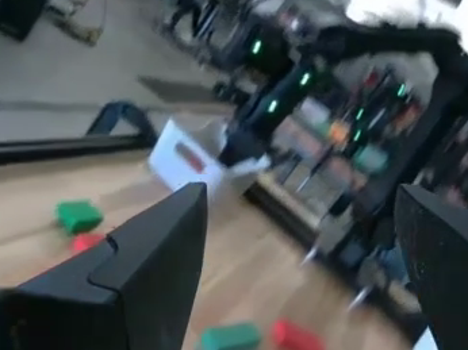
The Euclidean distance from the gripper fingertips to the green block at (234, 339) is 37.8 cm.
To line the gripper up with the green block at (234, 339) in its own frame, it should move 4.5 cm left and 28.9 cm down.
